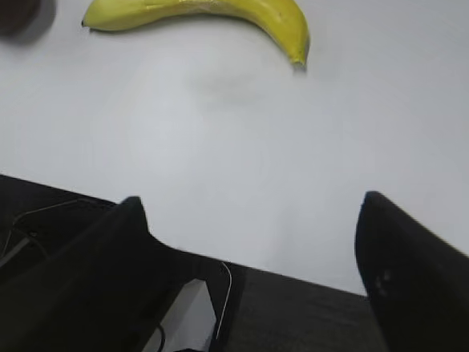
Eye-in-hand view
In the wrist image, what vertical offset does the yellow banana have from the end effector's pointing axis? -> Up: 2 inches
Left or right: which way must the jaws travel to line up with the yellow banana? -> Left
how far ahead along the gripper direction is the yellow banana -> 8 inches
